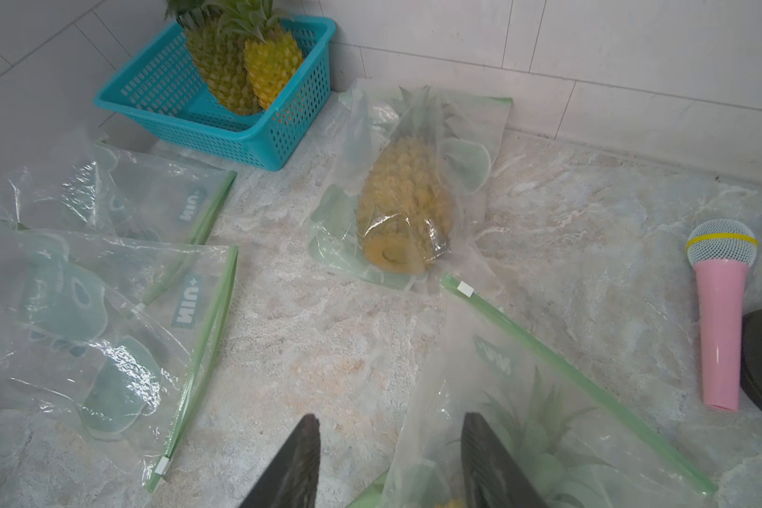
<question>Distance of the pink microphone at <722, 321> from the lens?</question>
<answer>about 299 millimetres</answer>
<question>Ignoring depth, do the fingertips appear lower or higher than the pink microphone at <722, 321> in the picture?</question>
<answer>lower</answer>
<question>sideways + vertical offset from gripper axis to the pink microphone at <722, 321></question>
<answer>right 314 millimetres, then down 102 millimetres</answer>
